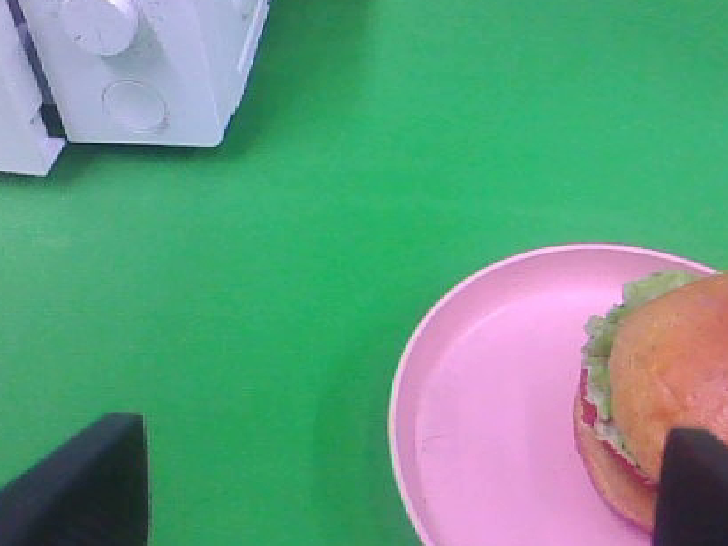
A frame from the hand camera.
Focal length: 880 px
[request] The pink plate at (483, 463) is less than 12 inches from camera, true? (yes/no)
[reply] no
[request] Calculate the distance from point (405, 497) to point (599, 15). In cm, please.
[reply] 41.9 centimetres
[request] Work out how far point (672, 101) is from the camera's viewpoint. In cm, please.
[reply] 56.1 centimetres
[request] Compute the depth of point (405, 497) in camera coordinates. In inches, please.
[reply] 14.2 inches
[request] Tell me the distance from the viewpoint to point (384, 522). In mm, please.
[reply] 377 millimetres
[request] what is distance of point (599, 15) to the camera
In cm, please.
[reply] 63.3 centimetres
